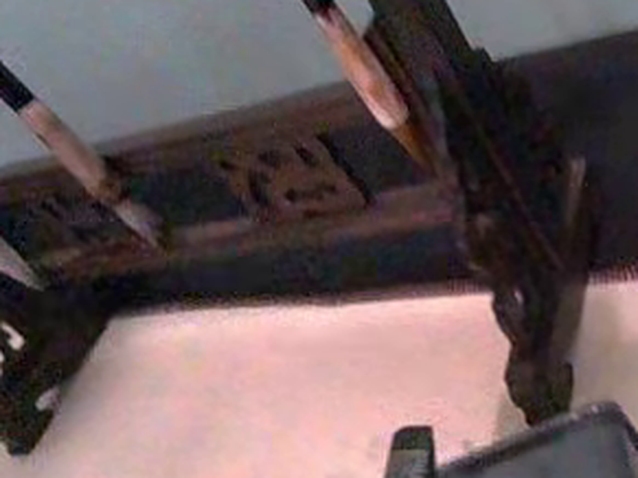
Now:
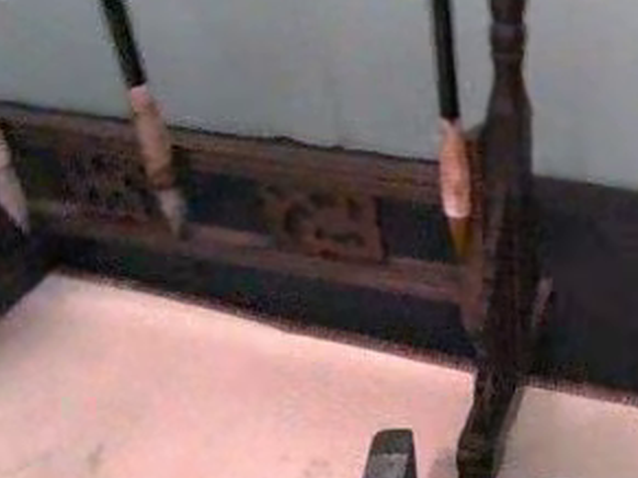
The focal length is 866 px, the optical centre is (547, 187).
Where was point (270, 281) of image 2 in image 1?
[307, 258]
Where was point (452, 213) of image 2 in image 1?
[388, 123]
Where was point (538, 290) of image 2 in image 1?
[568, 175]
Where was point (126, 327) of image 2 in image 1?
[181, 351]
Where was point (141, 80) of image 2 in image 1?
[26, 99]
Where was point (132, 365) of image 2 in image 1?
[191, 388]
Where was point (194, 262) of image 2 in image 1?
[234, 262]
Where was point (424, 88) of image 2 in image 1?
out of view
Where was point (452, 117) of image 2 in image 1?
[325, 10]
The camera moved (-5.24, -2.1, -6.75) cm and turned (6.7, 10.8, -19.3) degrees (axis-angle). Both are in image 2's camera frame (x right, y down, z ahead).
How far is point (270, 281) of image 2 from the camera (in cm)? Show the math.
Match in image 1: (307, 258)
Lens distortion: small
Corrected for the turn = (307, 258) rotated by (-6.7, -10.8, 19.3) degrees = (89, 249)
Disparity in x = 89 - 270 = -181 px
Pixels from centre = 89 - 547 = -458 px
Depth = (focal length × move right - pixels from centre × move ahead) / disparity = (866 × (-5.24) - (-458) × (-6.75)) / (-181) = (-4537.84 - 3091.5) / (-181) = -7629.34 / (-181) = 42.2 cm
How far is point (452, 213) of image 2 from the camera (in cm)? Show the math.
Match in image 1: (388, 123)
Lens distortion: small
Corrected for the turn = (388, 123) rotated by (-6.7, -10.8, 19.3) degrees = (230, 143)
Disparity in x = 230 - 452 = -222 px
Pixels from centre = 230 - 547 = -317 px
Depth = (focal length × move right - pixels from centre × move ahead) / disparity = (866 × (-5.24) - (-317) × (-6.75)) / (-222) = (-4537.84 - 2139.75) / (-222) = -6677.59 / (-222) = 30.1 cm
